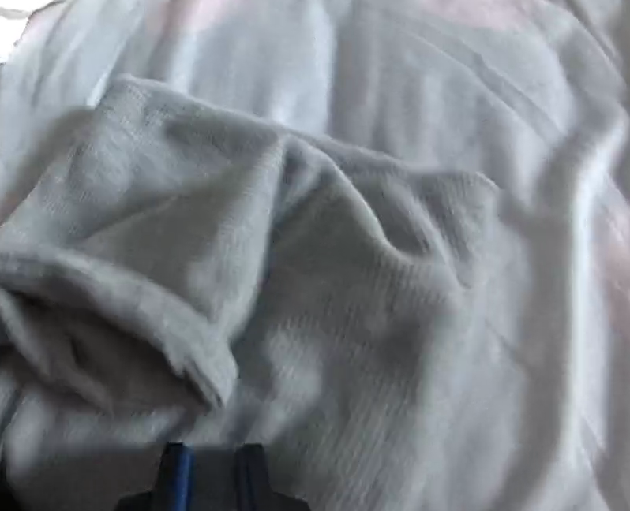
the point at [448, 251] depth (from camera) (cm): 14.5
the point at [628, 406] camera distance (cm): 13.8
the point at [468, 419] z-depth (cm): 14.2
the point at [534, 349] distance from lens (cm): 14.9
distance camera to the point at [309, 163] (cm): 14.6
the point at [609, 282] depth (from camera) (cm): 15.6
the point at [519, 178] depth estimate (cm): 17.5
